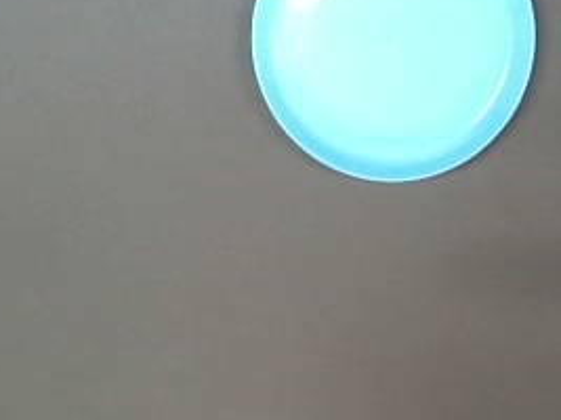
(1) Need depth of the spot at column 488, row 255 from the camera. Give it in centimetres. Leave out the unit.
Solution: 56.7
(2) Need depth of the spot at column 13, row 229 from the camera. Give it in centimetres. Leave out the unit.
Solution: 62.6
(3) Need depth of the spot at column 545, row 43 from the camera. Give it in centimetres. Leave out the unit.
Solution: 52.8
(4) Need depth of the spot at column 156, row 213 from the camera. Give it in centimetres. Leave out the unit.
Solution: 60.3
